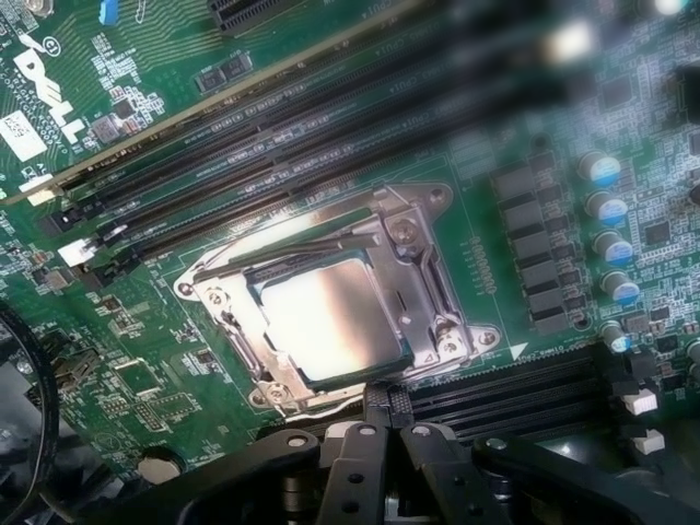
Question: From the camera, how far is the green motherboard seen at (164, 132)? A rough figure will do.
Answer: 13 centimetres.

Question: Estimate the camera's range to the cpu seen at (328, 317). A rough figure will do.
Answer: 15 centimetres.

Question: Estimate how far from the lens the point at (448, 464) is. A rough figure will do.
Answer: 9 centimetres.

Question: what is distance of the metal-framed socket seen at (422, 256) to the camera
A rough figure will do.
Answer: 14 centimetres.

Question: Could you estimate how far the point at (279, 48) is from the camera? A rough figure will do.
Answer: 12 centimetres.

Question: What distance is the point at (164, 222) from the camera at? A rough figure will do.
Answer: 14 centimetres.

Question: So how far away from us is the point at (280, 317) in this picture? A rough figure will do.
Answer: 15 centimetres.

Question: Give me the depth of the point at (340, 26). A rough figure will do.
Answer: 11 centimetres.

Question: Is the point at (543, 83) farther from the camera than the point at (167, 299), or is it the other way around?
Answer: The point at (167, 299).

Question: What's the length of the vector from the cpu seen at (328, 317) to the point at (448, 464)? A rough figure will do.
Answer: 7 centimetres.

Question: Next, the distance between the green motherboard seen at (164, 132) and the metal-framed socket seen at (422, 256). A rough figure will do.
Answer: 9 centimetres.

